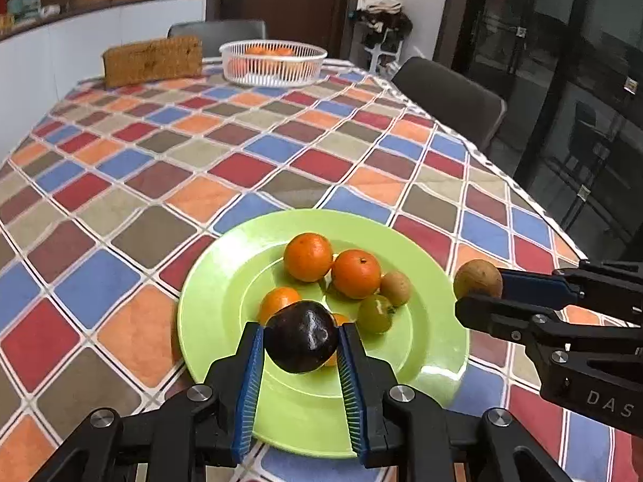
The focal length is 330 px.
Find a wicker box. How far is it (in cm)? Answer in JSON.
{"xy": [174, 57], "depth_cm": 66.3}
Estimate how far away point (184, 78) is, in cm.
70.6
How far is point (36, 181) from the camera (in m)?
0.354
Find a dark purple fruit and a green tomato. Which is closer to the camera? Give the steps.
Dark purple fruit: at (302, 335), depth ≈ 11.2 cm
Green tomato: at (376, 311), depth ≈ 22.8 cm
Depths: 11.2 < 22.8
Closer: dark purple fruit
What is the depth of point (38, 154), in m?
0.413
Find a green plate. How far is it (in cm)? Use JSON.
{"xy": [299, 412], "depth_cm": 18.4}
